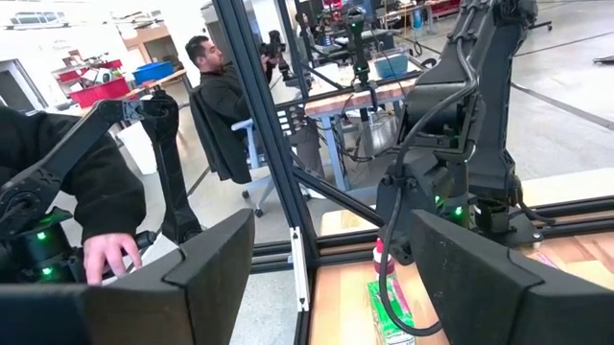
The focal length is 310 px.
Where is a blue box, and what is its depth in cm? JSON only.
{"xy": [152, 71], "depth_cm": 450.8}
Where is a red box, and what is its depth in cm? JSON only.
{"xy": [111, 90], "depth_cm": 356.8}
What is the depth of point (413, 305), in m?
0.516
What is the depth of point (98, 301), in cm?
3.8
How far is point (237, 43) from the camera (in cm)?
46.5
